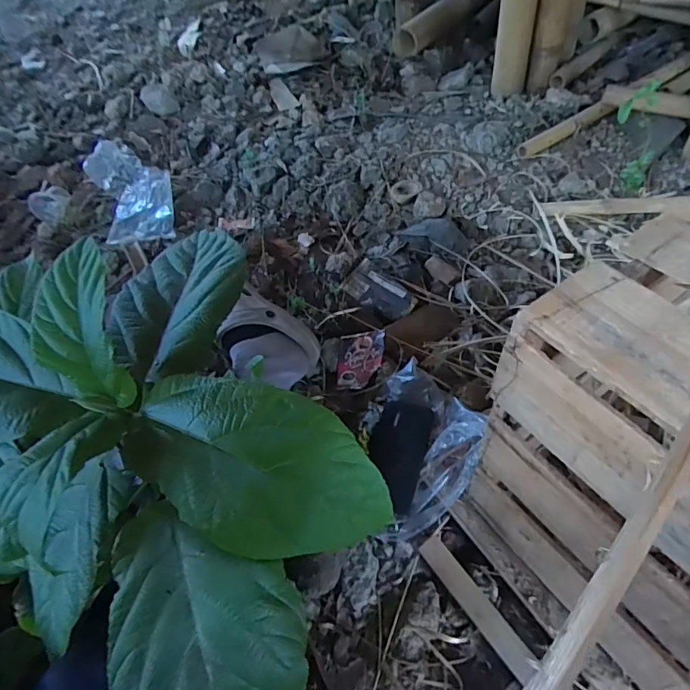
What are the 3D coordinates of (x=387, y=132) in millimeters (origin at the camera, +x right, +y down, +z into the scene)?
(104, -520, 1137)

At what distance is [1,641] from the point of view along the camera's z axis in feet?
1.54

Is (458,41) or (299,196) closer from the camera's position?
(299,196)

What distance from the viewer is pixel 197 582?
336mm

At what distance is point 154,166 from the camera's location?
3.591 ft

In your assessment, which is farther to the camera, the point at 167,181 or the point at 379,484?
the point at 167,181

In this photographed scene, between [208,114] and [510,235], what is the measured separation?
2.774ft

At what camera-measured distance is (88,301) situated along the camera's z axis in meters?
0.31

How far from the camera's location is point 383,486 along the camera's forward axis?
1.246 ft

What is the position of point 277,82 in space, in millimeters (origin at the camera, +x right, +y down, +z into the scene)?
(-189, -730, 1297)

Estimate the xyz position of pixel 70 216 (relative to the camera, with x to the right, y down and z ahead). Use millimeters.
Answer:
(-571, -267, 969)

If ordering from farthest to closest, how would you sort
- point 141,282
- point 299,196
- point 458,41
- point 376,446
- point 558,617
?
point 458,41 > point 299,196 > point 376,446 > point 558,617 > point 141,282

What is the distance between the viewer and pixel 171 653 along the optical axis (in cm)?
32.2

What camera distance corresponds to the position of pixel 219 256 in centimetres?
46.8

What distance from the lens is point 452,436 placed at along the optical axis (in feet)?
2.18

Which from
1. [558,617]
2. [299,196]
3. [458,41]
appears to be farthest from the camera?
[458,41]

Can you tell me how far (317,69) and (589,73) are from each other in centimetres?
72.9

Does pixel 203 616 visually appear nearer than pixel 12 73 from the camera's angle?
Yes

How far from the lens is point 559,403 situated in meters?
0.36

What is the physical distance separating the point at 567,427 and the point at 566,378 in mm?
50

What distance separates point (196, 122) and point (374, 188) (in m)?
0.54

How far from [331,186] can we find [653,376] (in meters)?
0.84

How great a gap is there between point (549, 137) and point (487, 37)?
543 mm
